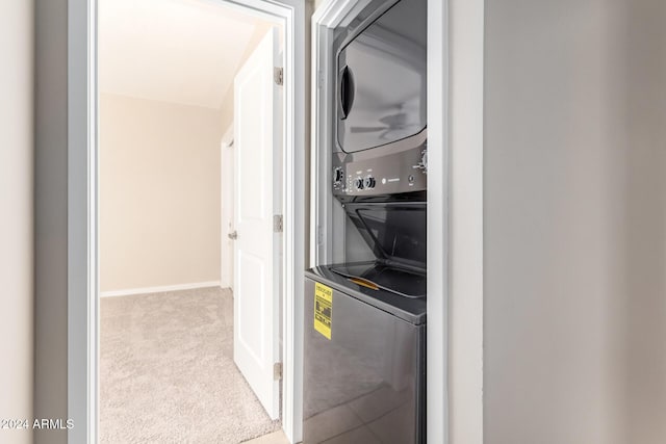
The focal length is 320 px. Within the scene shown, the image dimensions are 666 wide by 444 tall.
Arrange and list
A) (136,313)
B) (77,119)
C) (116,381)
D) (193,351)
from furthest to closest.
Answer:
(136,313) → (193,351) → (116,381) → (77,119)

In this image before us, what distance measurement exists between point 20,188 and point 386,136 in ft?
3.60

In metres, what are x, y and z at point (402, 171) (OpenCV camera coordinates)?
(0.23, -0.17, 1.05)

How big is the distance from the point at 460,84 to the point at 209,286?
4859 millimetres

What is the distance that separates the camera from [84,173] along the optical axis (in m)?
1.09

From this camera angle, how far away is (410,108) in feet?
3.40

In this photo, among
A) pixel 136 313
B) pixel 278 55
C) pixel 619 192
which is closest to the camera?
pixel 619 192

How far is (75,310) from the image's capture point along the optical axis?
1.07 m

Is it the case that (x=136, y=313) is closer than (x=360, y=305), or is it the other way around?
(x=360, y=305)

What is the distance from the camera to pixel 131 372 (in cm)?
228

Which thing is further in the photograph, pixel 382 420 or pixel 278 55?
pixel 278 55

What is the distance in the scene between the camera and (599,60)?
2.09ft

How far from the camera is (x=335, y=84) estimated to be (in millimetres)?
1529

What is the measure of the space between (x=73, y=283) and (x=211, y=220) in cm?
396

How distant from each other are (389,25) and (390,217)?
2.33 feet

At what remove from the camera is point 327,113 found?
1.56 meters

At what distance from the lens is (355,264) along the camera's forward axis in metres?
1.48

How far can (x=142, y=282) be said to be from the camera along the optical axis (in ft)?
14.7

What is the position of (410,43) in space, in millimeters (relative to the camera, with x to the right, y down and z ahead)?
(253, -583, 1045)

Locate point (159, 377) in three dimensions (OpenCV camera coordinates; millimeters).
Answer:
(-1190, 1072, 2201)

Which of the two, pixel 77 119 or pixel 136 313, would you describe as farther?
pixel 136 313

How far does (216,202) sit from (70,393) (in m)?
4.05

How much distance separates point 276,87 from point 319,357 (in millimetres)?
1366
